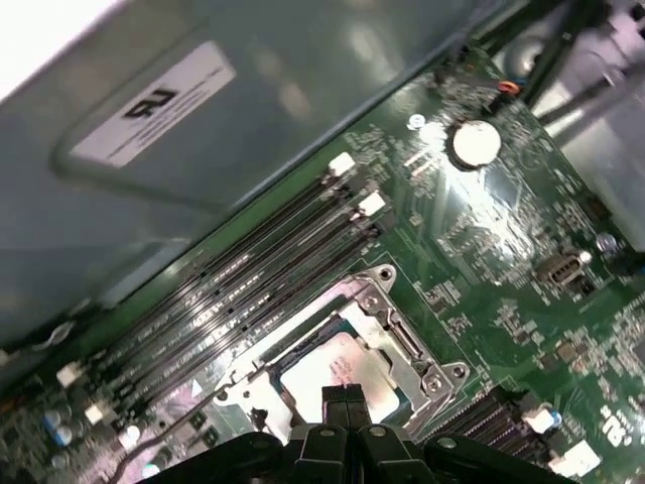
- What is the distance between the spot at pixel column 270, row 400 and the spot at pixel column 80, row 244, measured point to point?
[A] 20.4 cm [B] 11.0 cm
- B
- What's the camera's distance to the spot at pixel column 270, row 400?
[A] 8.6 cm [B] 17.9 cm [C] 2.0 cm [D] 4.2 cm
- B
- Along the viewing direction, how far away is the spot at pixel column 202, row 96?
[A] 7.8 cm [B] 4.7 cm [C] 2.9 cm
- A
- Would you say the spot at pixel column 80, row 244 or the spot at pixel column 410, row 318 is farther from the camera?
[A] the spot at pixel column 410, row 318 [B] the spot at pixel column 80, row 244
- A
